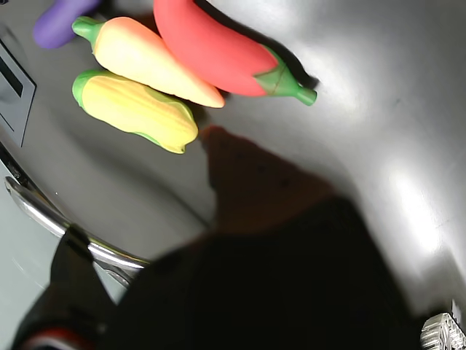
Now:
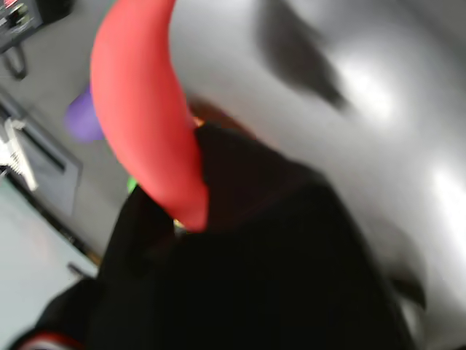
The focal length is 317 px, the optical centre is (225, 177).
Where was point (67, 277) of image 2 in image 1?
[9, 214]
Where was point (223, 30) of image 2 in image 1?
out of view
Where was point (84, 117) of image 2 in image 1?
[49, 24]
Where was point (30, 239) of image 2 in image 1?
out of view
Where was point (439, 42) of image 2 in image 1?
out of view
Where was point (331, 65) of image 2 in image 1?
out of view
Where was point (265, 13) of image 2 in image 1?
out of view
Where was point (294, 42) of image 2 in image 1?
out of view
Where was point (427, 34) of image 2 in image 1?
out of view
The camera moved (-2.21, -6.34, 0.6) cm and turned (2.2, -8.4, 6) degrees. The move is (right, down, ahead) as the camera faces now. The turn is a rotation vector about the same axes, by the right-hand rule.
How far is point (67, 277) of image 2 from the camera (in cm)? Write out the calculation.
Match in image 1: (9, 214)
Lens distortion: too large to triangulate
Estimated depth ≈ 51.0 cm
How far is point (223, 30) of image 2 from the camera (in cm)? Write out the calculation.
Match in image 1: out of view, so can't triangulate
Estimated depth ≈ 18.2 cm
